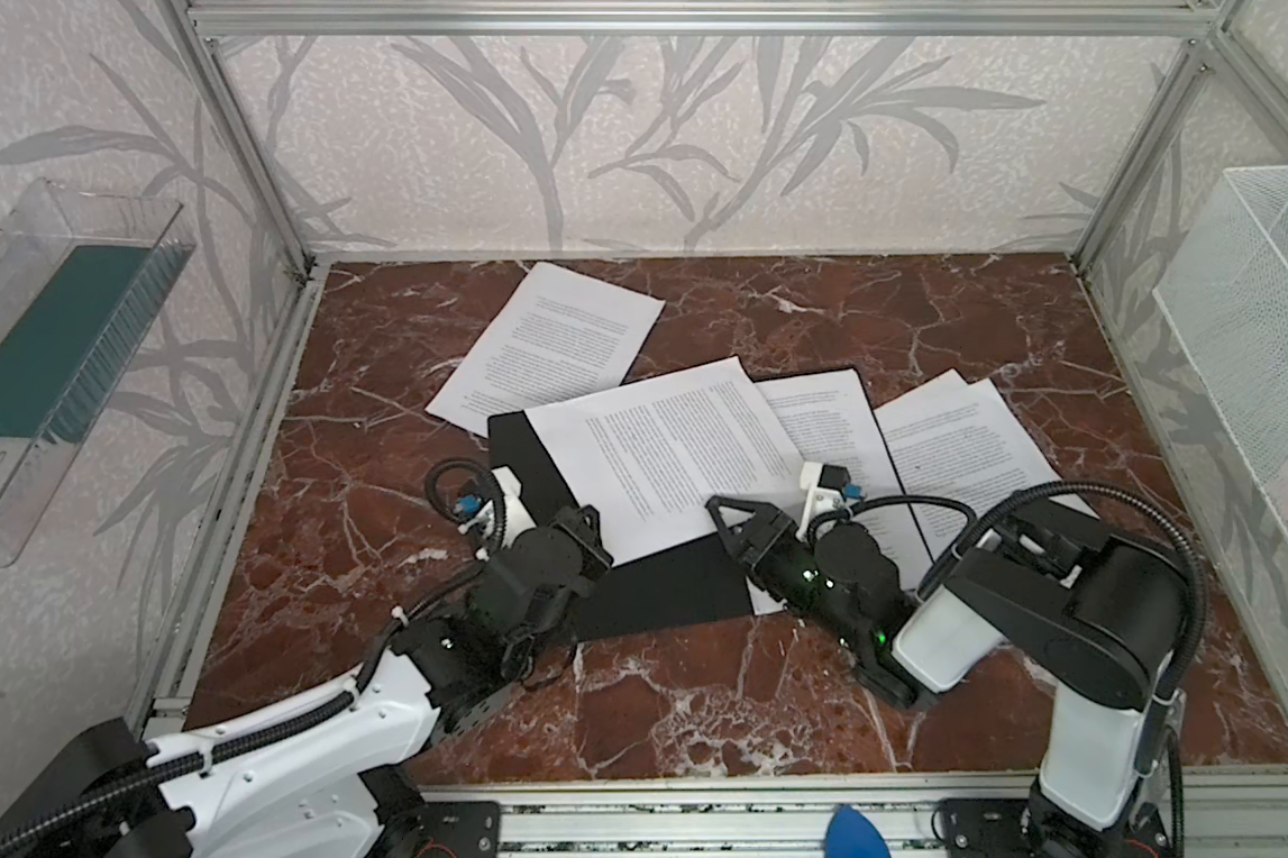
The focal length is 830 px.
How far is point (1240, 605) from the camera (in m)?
0.959
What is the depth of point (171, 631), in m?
0.933
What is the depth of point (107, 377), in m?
0.674
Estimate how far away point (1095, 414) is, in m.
1.077
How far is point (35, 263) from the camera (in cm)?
75.7
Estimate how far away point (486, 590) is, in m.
0.627
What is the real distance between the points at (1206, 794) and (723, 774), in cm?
47.9
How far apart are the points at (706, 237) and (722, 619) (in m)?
0.583
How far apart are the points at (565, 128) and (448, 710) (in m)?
0.750
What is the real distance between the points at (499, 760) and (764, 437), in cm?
44.8
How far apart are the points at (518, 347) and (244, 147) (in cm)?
43.8
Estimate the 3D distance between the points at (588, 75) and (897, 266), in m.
0.541
